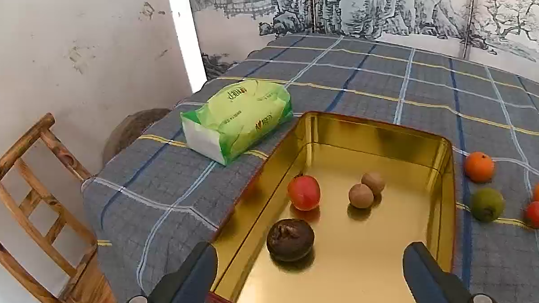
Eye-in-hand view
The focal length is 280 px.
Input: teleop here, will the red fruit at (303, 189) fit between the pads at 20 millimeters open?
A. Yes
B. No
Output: B
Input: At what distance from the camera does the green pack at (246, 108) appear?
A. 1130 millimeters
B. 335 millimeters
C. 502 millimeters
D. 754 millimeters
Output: B
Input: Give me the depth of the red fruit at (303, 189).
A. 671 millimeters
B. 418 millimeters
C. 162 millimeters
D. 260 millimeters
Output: D
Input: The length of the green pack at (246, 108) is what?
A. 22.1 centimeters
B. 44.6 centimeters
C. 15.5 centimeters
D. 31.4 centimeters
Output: C
